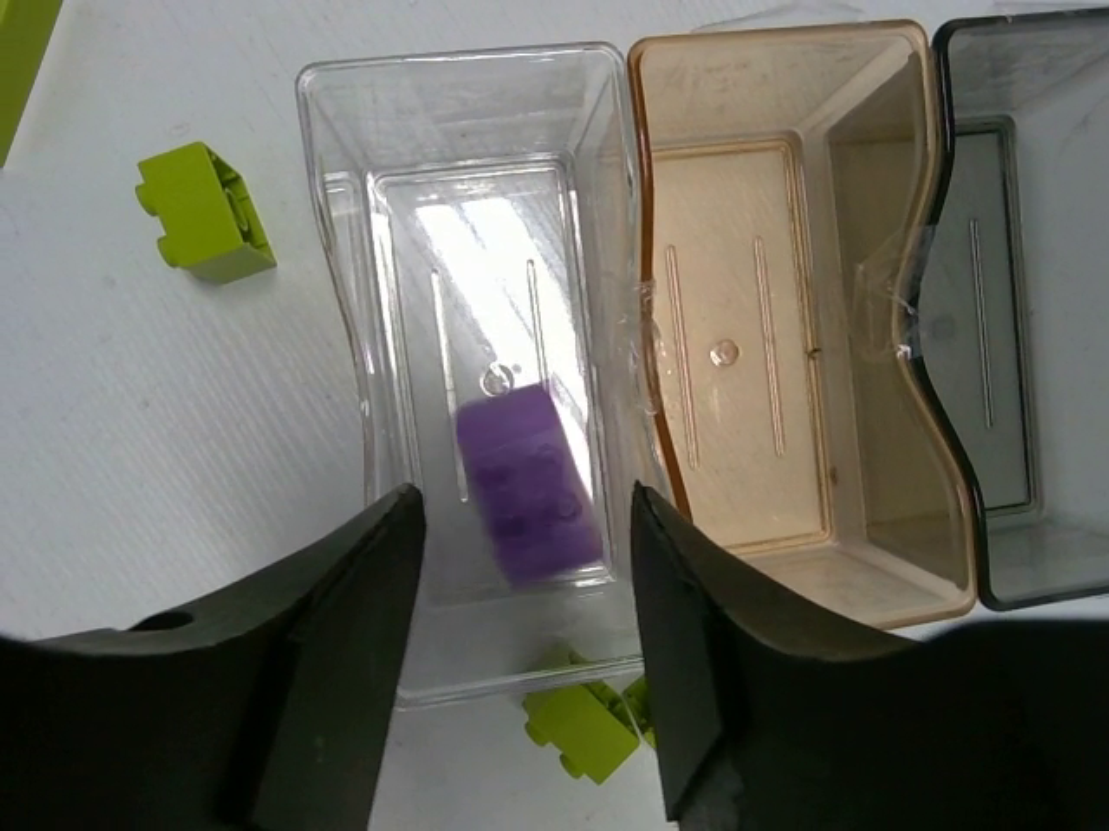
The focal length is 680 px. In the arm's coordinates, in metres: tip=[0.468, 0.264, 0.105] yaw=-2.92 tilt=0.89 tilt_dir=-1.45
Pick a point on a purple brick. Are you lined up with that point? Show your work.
Purple brick: at (529, 494)
Going straight down, the gripper lands at: (513, 483)
Offset right in the image ≈ 0.004 m
Offset up in the image ≈ -0.003 m
Image right, in the arm's axes = (cos(yaw), sin(yaw)) = (cos(-2.92), sin(-2.92)) = (-0.976, -0.220)
Image up, in the arm's axes = (-sin(yaw), cos(yaw)) = (0.220, -0.976)
Move = offset right × image right + offset up × image up = 0.004 × (-0.976, -0.220) + (-0.003) × (0.220, -0.976) = (-0.005, 0.002) m
Goal = tip + move = (0.468, 0.264) + (-0.005, 0.002) = (0.463, 0.266) m
Distance to move = √((-0.005)² + 0.002²) = 0.005 m
Lined up (within 0.02 m)? 0.005 < 0.02, so yes
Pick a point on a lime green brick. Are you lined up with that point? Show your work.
Lime green brick: at (194, 191)
Going straight down, the gripper lands at: (513, 483)
Offset right in the image ≈ -0.090 m
Offset up in the image ≈ 0.082 m
Image right, in the arm's axes = (cos(yaw), sin(yaw)) = (cos(-2.92), sin(-2.92)) = (-0.976, -0.220)
Image up, in the arm's axes = (-sin(yaw), cos(yaw)) = (0.220, -0.976)
Move = offset right × image right + offset up × image up = -0.090 × (-0.976, -0.220) + 0.082 × (0.220, -0.976) = (0.106, -0.060) m
Goal = tip + move = (0.468, 0.264) + (0.106, -0.060) = (0.574, 0.204) m
Distance to move = √(0.106² + (-0.060)²) = 0.122 m
Lined up (within 0.02 m)? 0.122 ≥ 0.02, so no
